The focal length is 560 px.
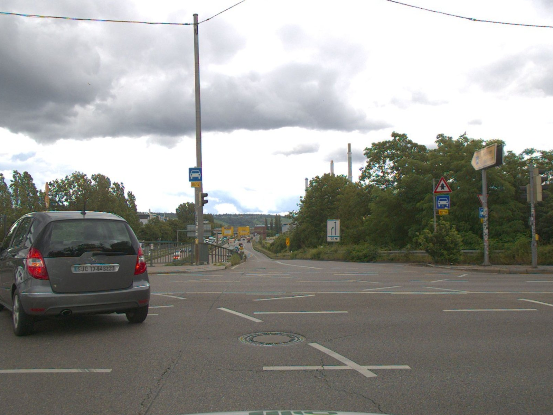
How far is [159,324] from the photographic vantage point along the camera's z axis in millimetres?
7773

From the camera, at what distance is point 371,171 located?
56213mm

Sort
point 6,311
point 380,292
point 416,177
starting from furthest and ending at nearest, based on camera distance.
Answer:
1. point 416,177
2. point 380,292
3. point 6,311

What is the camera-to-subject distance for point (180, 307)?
9489 millimetres

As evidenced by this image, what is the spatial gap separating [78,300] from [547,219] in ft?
105

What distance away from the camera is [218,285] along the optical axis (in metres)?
13.6

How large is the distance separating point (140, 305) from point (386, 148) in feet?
161

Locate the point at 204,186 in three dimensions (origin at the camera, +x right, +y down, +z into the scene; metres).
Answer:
(-3.61, -0.98, 27.76)

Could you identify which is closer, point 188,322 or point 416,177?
point 188,322

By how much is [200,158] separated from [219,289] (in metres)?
15.8

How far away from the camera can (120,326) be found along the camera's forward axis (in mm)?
7675

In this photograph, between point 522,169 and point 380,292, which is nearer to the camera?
point 380,292

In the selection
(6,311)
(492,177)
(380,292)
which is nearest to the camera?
(6,311)

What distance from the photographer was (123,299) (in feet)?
22.8

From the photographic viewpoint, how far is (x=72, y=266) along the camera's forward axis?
6.79 m

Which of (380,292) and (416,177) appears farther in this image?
(416,177)

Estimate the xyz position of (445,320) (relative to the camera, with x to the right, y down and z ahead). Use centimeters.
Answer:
(245, 156, 817)

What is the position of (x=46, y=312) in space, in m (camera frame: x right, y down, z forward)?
(-2.75, 1.20, 6.61)

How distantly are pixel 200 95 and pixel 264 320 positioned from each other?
2117 cm

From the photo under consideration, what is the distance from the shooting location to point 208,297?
1074 centimetres

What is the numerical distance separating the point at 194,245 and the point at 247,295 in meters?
14.2

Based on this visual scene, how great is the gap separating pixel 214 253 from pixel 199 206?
341 centimetres

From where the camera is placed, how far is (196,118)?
27.7 metres
